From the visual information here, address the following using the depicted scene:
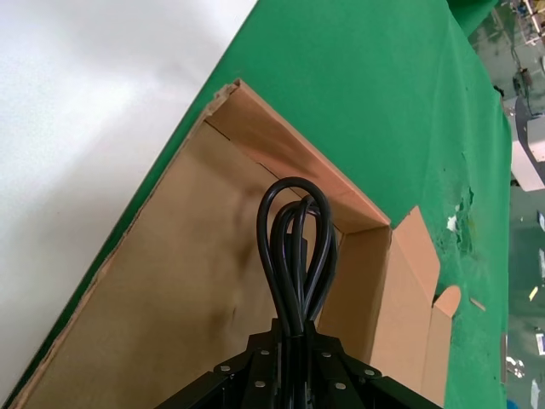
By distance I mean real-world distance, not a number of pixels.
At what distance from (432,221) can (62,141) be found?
1.376 feet

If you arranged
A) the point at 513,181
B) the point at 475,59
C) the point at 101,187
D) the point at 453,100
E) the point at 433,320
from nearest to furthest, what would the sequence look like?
the point at 101,187
the point at 433,320
the point at 453,100
the point at 475,59
the point at 513,181

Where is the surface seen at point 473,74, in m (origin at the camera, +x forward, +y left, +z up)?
(0.640, -0.387, 0.256)

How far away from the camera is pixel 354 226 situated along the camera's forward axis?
0.305 metres

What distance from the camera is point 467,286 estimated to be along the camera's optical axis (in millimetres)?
470

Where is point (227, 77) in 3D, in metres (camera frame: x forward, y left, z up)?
(0.266, 0.037, 0.103)

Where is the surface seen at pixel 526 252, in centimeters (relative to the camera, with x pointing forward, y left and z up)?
(286.2, -219.0, -39.8)

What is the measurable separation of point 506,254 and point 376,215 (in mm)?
452

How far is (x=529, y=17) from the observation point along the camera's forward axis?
4.448 meters

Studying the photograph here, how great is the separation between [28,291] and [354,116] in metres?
0.328

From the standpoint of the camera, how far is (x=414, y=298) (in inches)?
13.08

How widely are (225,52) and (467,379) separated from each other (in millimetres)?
479

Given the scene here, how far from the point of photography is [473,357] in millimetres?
446

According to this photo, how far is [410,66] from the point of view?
47.9cm

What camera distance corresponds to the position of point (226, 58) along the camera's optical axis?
26.9cm

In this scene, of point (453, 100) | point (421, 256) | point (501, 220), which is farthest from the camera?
point (501, 220)

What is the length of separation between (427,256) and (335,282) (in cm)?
12.8

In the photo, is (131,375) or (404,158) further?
(404,158)

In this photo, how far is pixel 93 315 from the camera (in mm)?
178

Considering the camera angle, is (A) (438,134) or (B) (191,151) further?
(A) (438,134)

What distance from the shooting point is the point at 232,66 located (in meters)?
0.271

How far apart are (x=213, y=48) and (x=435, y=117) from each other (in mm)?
378

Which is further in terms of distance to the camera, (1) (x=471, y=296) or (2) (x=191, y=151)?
(1) (x=471, y=296)
